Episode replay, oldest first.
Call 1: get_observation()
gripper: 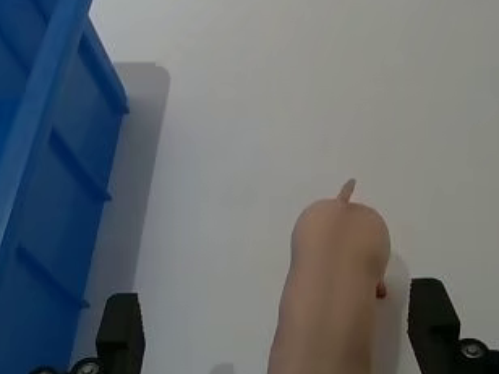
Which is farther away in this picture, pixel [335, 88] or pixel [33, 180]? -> Pixel [335, 88] is further.
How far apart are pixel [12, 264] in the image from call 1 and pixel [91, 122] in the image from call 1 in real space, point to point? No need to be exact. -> Best guess: 3 inches.
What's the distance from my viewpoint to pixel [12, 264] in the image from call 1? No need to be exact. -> Pixel [12, 264] in the image from call 1 sits about 8 inches away.
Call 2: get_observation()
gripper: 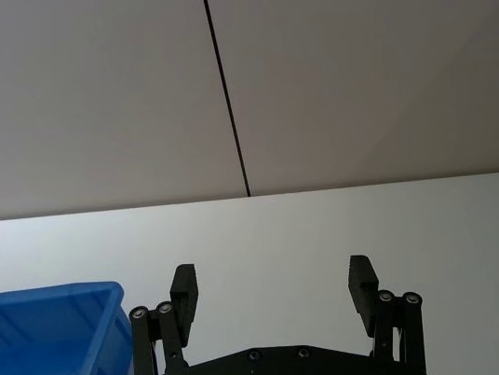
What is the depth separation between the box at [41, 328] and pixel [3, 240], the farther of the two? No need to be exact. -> It's 7 inches farther away.
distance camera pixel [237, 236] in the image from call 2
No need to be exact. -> It's roughly 19 inches from the lens.
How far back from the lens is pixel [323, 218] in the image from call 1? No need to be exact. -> Close to 8 inches.
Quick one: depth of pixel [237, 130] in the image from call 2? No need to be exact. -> Close to 20 inches.
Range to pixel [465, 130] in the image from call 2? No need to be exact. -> I'd estimate 18 inches.
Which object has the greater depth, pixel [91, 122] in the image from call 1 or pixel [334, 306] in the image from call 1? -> Pixel [91, 122] in the image from call 1 is farther.
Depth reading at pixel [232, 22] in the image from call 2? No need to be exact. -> It's 16 inches away.
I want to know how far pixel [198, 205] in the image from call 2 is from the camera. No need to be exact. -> Maybe 22 inches.
